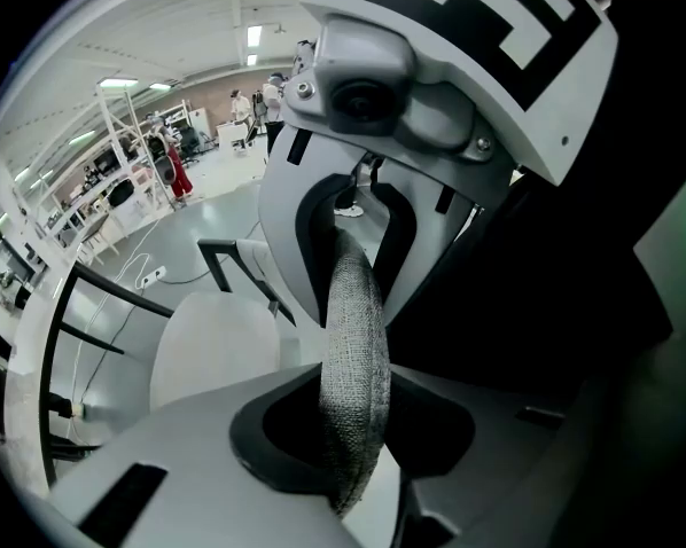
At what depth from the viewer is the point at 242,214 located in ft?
4.80

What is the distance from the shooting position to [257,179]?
248.6 cm

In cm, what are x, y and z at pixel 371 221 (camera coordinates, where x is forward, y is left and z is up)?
(142.2, -23.6, 44.3)

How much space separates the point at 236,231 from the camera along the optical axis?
1323mm

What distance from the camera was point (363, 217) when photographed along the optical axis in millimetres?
1455

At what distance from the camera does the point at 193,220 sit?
141.5cm

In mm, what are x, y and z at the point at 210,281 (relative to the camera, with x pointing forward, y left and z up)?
(1002, 885, -45)

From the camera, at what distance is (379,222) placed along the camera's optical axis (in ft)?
4.64

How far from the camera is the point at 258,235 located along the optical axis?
1296mm

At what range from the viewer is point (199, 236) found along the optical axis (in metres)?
1.27

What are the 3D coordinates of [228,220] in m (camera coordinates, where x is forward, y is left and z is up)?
(1.413, 1.055, 0.497)

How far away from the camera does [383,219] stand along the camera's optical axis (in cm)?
145.0
